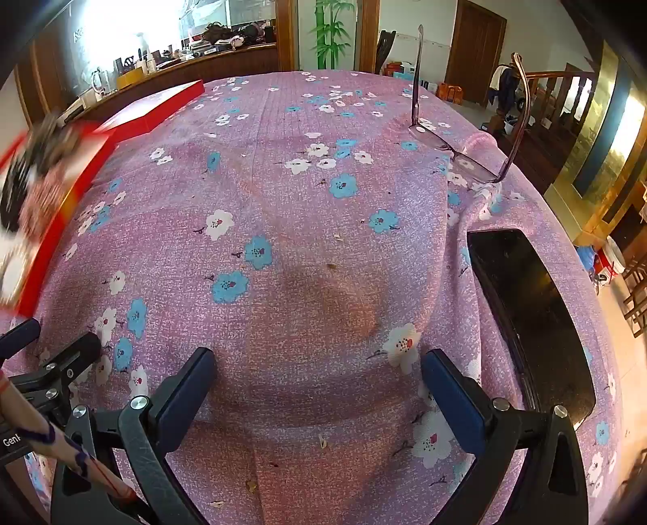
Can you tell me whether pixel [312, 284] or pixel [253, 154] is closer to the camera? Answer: pixel [312, 284]
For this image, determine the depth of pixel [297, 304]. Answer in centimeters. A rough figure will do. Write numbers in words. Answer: thirteen centimetres
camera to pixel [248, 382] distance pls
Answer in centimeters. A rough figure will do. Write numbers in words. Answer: eleven centimetres
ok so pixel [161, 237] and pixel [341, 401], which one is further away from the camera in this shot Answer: pixel [161, 237]
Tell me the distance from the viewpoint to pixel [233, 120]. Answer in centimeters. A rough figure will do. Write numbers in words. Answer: twenty-eight centimetres
